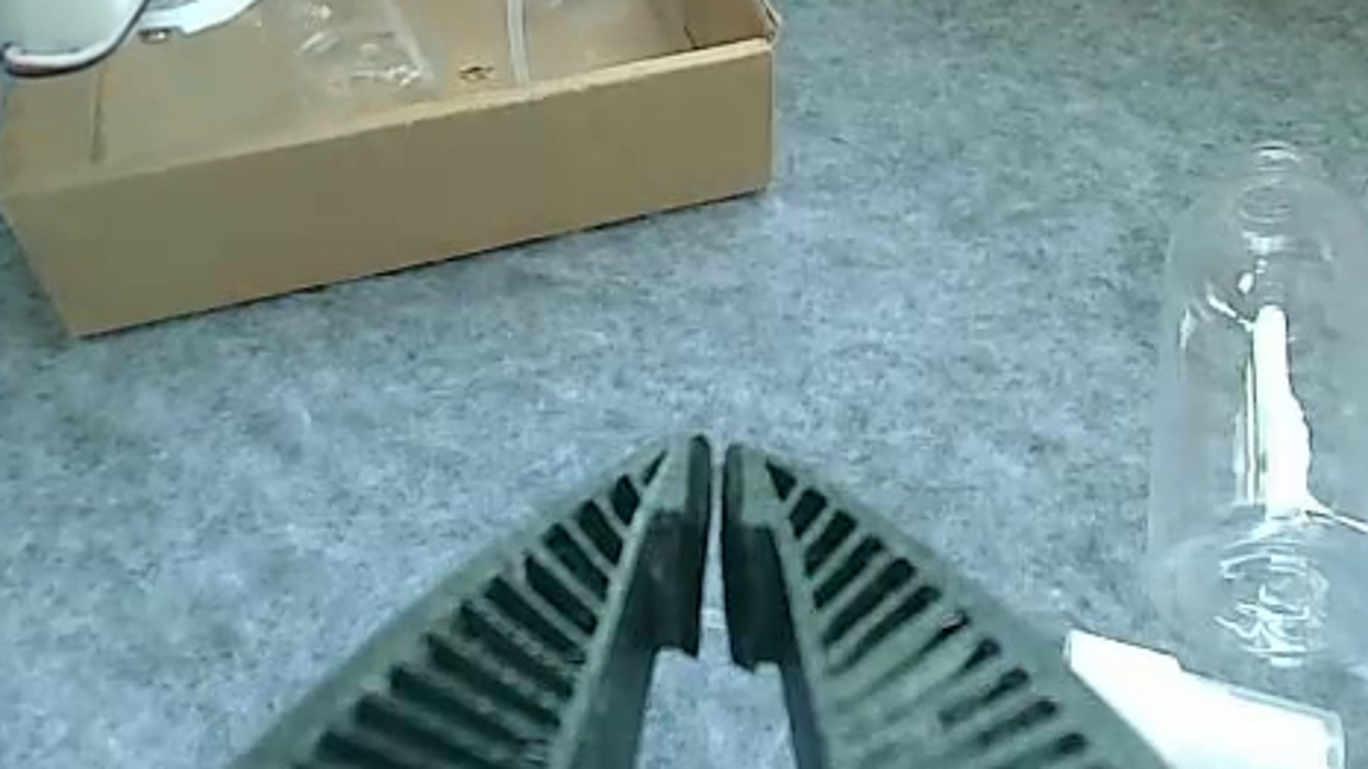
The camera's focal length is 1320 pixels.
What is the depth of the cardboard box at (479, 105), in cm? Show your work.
True span ≈ 15.3 cm
Opposite edges: (26, 257), (770, 8)
Apparent span = sqrt((770 - 26)^2 + (257 - 8)^2) = 785 px
Distance = focal length * true span / apparent span = 1320 * 15.3 / 785 = 25.7 cm
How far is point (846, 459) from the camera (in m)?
0.248
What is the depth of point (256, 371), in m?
0.264
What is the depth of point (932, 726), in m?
0.090
